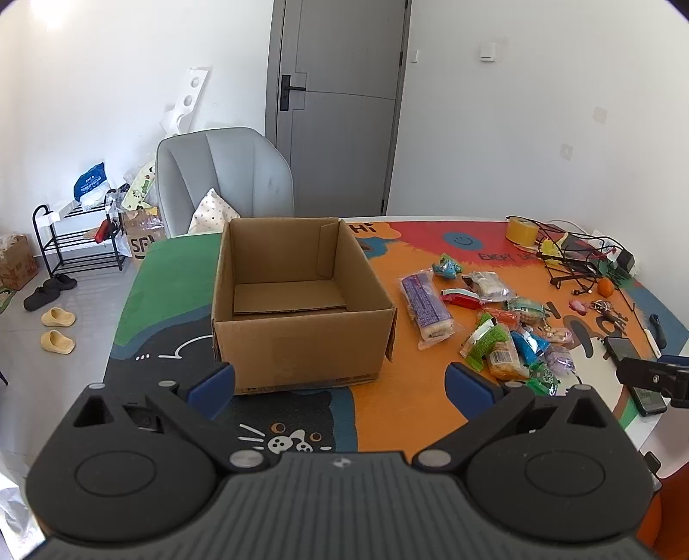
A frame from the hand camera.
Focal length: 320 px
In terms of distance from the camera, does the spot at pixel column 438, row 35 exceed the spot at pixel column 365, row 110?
No
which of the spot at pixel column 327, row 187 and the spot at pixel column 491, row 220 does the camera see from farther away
spot at pixel column 327, row 187
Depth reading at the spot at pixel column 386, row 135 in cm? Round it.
201
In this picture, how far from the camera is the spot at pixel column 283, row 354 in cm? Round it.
26
